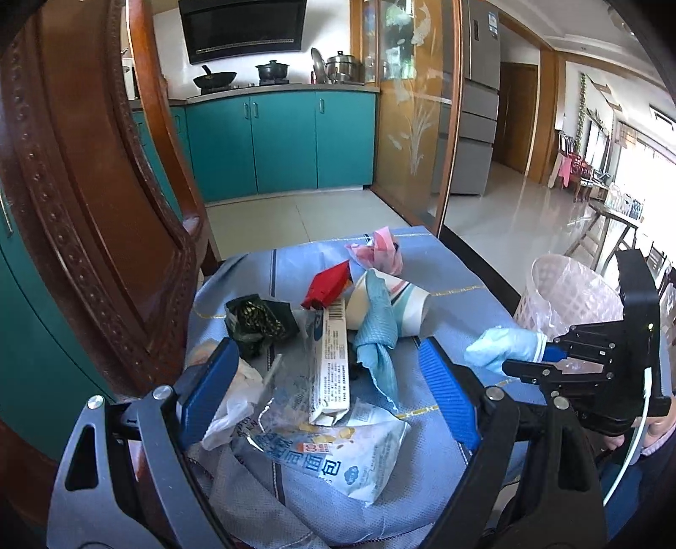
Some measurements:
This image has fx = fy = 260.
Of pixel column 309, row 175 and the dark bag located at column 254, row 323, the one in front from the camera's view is the dark bag located at column 254, row 323.
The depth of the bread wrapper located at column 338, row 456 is 14.9 centimeters.
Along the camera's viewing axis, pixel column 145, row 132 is 74.1 centimeters out.
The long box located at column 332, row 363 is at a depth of 21.6 centimeters.
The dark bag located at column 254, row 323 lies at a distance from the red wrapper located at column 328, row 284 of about 8.7 centimeters.
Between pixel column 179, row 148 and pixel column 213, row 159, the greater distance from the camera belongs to pixel column 213, row 159.
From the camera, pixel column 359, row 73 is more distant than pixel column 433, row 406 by 142.6 centimeters.
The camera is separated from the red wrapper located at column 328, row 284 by 27.1 centimeters.
